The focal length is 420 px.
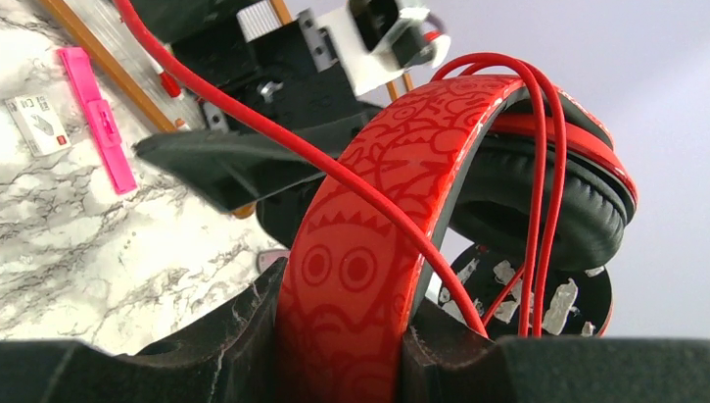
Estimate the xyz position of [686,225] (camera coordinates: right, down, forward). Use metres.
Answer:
(0.538, 0.038, 0.677)

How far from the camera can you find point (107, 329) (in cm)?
45.3

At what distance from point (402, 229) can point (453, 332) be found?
23mm

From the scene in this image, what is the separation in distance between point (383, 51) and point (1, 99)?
353 mm

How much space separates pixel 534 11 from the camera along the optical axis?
699mm

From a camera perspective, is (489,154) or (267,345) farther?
(489,154)

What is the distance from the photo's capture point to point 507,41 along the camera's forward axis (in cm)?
71.8

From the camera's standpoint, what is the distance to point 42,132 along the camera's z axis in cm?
39.7

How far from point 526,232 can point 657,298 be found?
70.2 centimetres

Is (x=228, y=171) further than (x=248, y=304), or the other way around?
(x=228, y=171)

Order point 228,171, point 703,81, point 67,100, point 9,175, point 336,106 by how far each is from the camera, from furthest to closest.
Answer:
point 703,81, point 67,100, point 9,175, point 336,106, point 228,171

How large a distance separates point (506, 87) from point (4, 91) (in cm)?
45.3

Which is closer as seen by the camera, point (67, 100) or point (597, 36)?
point (67, 100)

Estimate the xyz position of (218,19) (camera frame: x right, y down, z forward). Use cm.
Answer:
(-8.5, -11.4, 26.6)

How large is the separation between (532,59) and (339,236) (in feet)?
2.384

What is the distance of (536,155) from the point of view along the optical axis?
0.139 metres

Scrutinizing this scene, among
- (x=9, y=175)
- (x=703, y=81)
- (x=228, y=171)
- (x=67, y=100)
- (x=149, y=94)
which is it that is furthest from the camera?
(x=703, y=81)

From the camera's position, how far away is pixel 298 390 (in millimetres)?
94

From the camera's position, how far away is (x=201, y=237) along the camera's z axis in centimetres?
60.8

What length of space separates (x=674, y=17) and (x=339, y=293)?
79.9cm

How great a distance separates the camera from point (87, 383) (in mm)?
38

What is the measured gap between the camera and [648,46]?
659 mm

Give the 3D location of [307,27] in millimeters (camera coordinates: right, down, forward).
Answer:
(-31, -112, 277)
